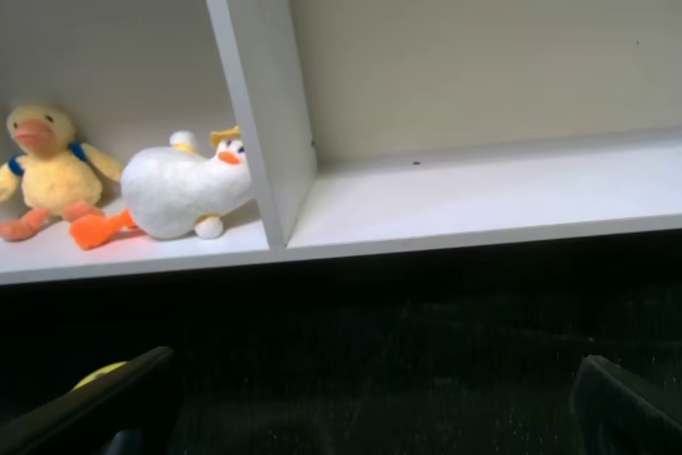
Suppose the plush duck at (185,188) slid a tiny bit right within the picture. Would its on-screen distance from the yellow duck at (56,177) grow?
A. yes
B. no
-> A
To move the view from the plush duck at (185,188) over to the yellow duck at (56,177), should the camera pan left or right?
A. right
B. left
-> B
